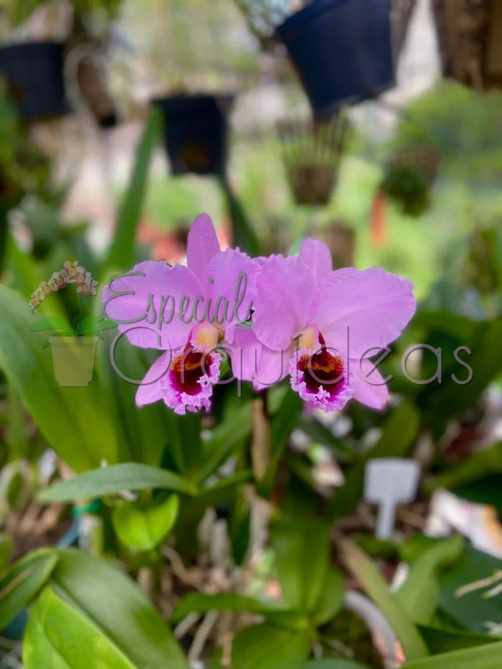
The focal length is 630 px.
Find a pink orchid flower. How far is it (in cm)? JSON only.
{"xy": [184, 316], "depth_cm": 44.2}
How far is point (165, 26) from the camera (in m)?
1.39
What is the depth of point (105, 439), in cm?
57.6
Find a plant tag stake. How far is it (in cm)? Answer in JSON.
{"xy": [390, 489], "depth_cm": 66.0}
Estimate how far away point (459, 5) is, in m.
0.81
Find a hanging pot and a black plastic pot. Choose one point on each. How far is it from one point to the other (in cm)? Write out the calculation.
Hanging pot: pixel (312, 158), depth ≈ 112.0 cm
Black plastic pot: pixel (197, 132), depth ≈ 115.3 cm
Offset in the image plane ≈ 21.7 cm
Depth offset = 115.3 − 112.0 = 3.3 cm
Straight-line distance = √(offset in the image plane² + depth offset²) = √(21.7² + 3.3²) = 21.9 cm
